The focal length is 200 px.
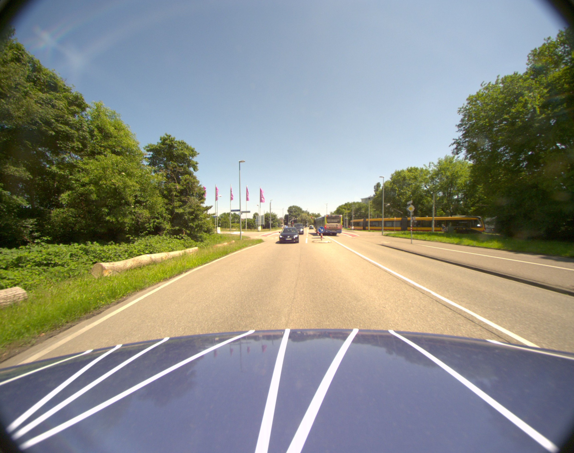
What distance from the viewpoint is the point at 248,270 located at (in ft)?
25.5

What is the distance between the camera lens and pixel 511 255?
376 inches

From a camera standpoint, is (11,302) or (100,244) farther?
(100,244)

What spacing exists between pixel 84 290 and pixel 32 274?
257 centimetres

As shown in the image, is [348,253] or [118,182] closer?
[118,182]

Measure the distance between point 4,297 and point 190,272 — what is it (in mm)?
3922

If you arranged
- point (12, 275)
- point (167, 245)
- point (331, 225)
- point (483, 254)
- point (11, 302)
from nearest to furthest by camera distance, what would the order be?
point (11, 302), point (12, 275), point (483, 254), point (167, 245), point (331, 225)

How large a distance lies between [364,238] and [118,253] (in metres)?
22.4

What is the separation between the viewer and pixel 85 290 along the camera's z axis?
506cm

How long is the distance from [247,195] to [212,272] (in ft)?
154

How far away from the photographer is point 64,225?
11440mm

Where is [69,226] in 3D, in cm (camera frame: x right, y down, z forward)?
(-1250, -13, 1154)

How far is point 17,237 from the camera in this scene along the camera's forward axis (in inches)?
314

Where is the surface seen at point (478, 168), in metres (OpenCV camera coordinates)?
(23.53, -7.49, 24.97)

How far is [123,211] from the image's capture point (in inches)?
436

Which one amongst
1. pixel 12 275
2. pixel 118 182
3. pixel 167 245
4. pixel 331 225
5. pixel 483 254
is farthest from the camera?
pixel 331 225

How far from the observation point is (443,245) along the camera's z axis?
46.9 feet

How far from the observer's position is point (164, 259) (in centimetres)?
886

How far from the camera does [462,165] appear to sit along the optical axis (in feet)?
162

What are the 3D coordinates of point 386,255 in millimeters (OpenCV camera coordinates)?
(5426, 1493, 11158)

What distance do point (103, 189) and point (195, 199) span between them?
9.36m

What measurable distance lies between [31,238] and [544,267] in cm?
2102

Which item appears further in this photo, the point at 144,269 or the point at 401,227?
the point at 401,227
